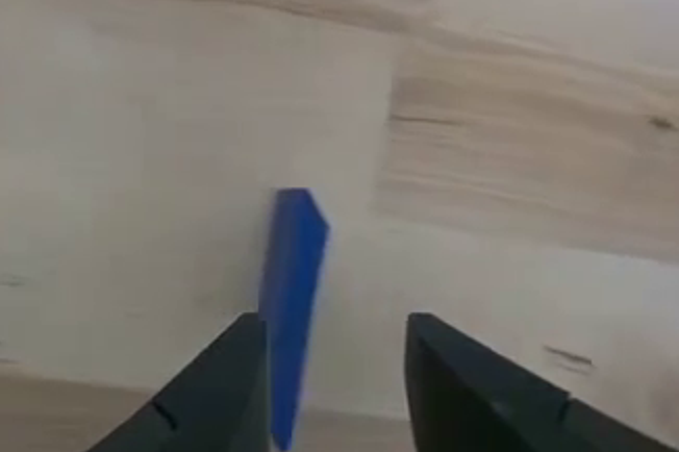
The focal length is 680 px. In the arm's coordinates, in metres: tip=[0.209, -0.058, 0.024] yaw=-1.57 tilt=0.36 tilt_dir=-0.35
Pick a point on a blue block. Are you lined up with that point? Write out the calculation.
Blue block: pixel (298, 238)
Going straight down, the gripper lands at: (314, 310)
Gap right in the image ≈ -0.006 m
Gap up in the image ≈ 0.016 m
Image right, in the arm's axes = (cos(yaw), sin(yaw)) = (cos(-1.57), sin(-1.57)) = (0.001, -1.000)
Image up, in the arm's axes = (-sin(yaw), cos(yaw)) = (1.000, 0.001)
Move = gap right × image right + gap up × image up = -0.006 × (0.001, -1.000) + 0.016 × (1.000, 0.001) = (0.016, 0.006) m
Target = tip + move = (0.209, -0.058) + (0.016, 0.006) = (0.225, -0.052) m
Length of the move = √(0.016² + 0.006²) = 0.017 m
Lined up (within 0.02 m)? 0.017 < 0.02, so yes
